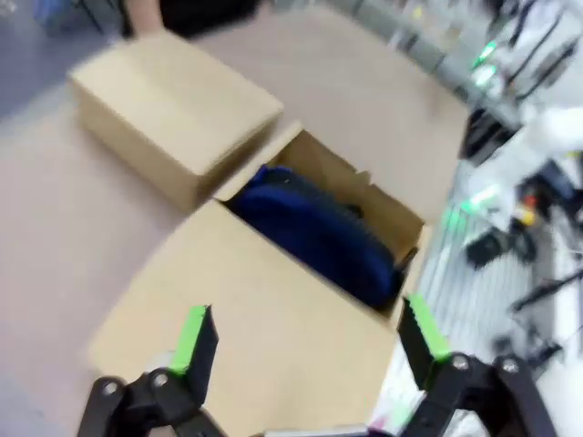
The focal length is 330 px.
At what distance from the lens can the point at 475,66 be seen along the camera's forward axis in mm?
1782

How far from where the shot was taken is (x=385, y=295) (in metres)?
0.369

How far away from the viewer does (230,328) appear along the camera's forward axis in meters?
0.269

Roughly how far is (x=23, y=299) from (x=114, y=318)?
15.6 centimetres

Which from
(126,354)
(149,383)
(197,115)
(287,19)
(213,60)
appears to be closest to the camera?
(149,383)

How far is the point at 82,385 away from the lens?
264 mm

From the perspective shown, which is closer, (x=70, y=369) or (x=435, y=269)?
(x=70, y=369)

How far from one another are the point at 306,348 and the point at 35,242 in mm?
333

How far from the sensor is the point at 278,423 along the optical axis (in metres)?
0.236

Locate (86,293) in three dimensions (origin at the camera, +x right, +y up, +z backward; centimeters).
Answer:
(-22.7, -7.8, -31.3)

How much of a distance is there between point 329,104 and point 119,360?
1.882ft

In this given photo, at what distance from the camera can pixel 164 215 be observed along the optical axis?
0.392 metres

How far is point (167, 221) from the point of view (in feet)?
1.277

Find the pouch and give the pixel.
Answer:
(310, 231)

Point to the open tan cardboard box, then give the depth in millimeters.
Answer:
(273, 336), 278 millimeters

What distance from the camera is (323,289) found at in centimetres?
32.0

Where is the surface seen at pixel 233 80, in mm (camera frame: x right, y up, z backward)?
(-80, 199, -426)

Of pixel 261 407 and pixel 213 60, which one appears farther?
pixel 213 60

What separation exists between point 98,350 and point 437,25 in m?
2.244
